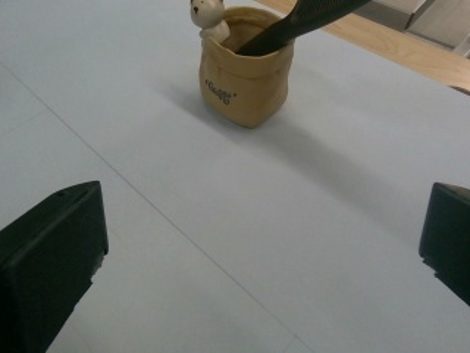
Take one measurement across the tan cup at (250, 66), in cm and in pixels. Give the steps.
True span: about 7.5 cm
Opposite edges: (201, 59), (288, 73)
Span in the image = sqrt((288 - 201)^2 + (73 - 59)^2) = 88 px
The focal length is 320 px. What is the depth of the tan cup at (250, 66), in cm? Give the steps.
Depth = focal length * true span / span in the image = 320 * 7.5 / 88 = 27.3 cm
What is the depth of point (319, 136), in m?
0.294
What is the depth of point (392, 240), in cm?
23.5
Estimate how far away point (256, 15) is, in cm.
28.1
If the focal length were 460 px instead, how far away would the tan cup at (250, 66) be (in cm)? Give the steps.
Depth = focal length * true span / span in the image = 460 * 7.5 / 88 = 39.2 cm
